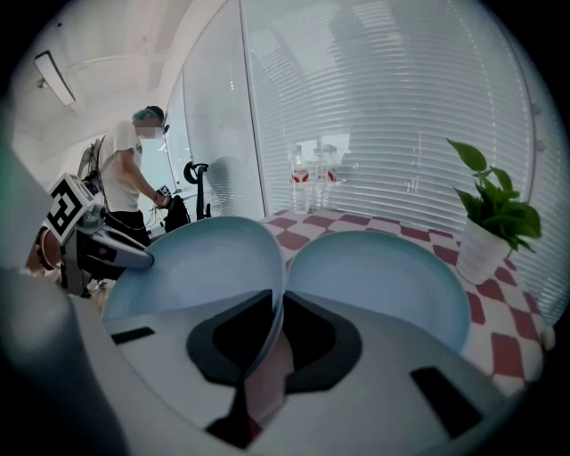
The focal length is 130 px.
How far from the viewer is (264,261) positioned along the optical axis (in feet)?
0.49

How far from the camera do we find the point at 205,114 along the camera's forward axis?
2.570ft

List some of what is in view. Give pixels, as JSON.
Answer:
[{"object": "person", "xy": [134, 178]}]

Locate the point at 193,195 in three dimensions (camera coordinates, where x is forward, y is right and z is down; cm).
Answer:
(139.6, -100.3, -37.1)

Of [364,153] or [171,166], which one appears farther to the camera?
[171,166]

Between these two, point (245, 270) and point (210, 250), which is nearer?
point (245, 270)

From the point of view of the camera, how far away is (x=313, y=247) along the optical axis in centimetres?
21.6

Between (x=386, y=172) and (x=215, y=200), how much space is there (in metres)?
1.26

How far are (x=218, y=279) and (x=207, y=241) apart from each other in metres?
0.07

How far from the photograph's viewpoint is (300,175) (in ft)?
1.33

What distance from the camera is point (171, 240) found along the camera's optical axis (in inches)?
7.35

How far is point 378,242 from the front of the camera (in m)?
0.21

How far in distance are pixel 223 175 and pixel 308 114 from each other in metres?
0.73

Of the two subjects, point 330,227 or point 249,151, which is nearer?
point 330,227

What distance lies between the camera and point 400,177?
30.9 cm

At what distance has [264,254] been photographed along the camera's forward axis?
0.15 meters

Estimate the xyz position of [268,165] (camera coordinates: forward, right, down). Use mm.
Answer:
(626, -54, -306)
